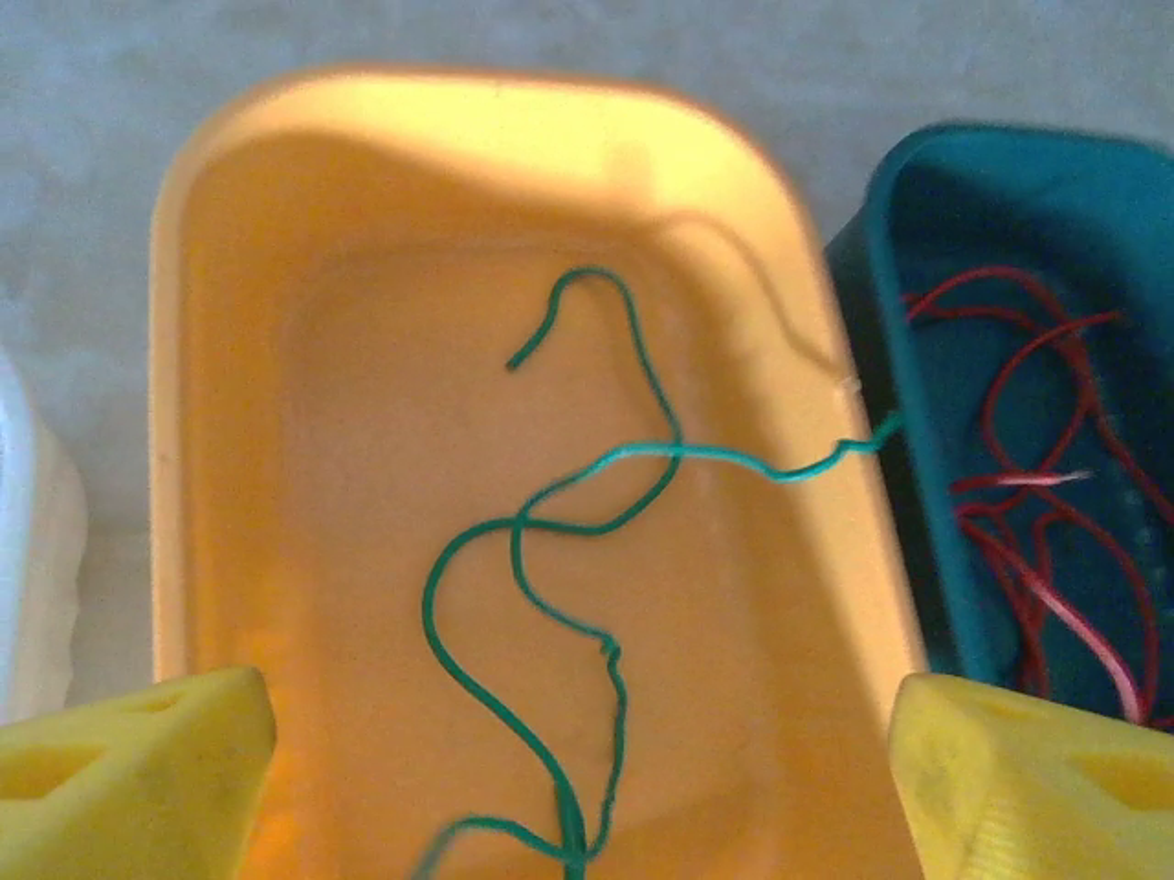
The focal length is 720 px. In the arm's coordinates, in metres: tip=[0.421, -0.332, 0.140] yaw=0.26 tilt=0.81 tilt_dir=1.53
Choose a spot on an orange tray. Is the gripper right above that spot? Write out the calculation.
Orange tray: at (239, 367)
Where the gripper would land: (452, 691)
Offset right in the image ≈ -0.063 m
Offset up in the image ≈ 0.079 m
Image right, in the arm's axes = (cos(yaw), sin(yaw)) = (cos(0.26), sin(0.26)) = (0.966, 0.257)
Image up, in the arm's axes = (-sin(yaw), cos(yaw)) = (-0.257, 0.966)
Move = offset right · image right + offset up · image up = -0.063 · (0.966, 0.257) + 0.079 · (-0.257, 0.966) = (-0.081, 0.060) m
Target = tip + move = (0.421, -0.332) + (-0.081, 0.060) = (0.340, -0.272) m
Length of the move = √((-0.081)² + 0.060²) = 0.101 m
Lined up (within 0.02 m)? 0.101 ≥ 0.02, so no
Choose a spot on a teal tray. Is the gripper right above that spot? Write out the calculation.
Teal tray: at (918, 220)
Where the gripper would land: (452, 691)
Offset right in the image ≈ 0.157 m
Offset up in the image ≈ 0.166 m
Image right, in the arm's axes = (cos(yaw), sin(yaw)) = (cos(0.26), sin(0.26)) = (0.966, 0.257)
Image up, in the arm's axes = (-sin(yaw), cos(yaw)) = (-0.257, 0.966)
Move = offset right · image right + offset up · image up = 0.157 · (0.966, 0.257) + 0.166 · (-0.257, 0.966) = (0.109, 0.201) m
Target = tip + move = (0.421, -0.332) + (0.109, 0.201) = (0.530, -0.131) m
Length of the move = √(0.109² + 0.201²) = 0.229 m
Lined up (within 0.02 m)? 0.229 ≥ 0.02, so no
